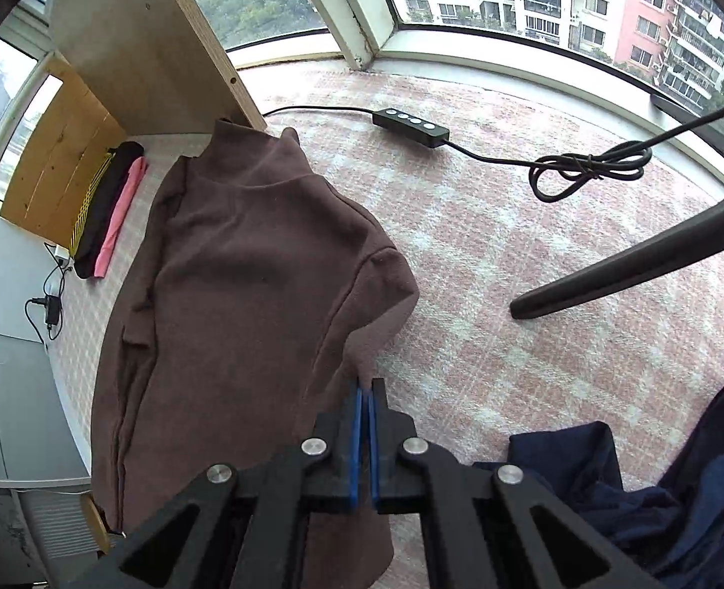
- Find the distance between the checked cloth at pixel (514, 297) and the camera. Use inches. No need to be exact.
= 7
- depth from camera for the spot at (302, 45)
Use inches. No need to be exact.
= 12
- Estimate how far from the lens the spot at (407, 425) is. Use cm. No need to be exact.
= 9
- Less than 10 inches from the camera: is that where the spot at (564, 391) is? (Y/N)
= Y
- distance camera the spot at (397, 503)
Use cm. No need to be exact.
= 7
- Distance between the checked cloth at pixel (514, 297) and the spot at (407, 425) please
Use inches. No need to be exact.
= 5
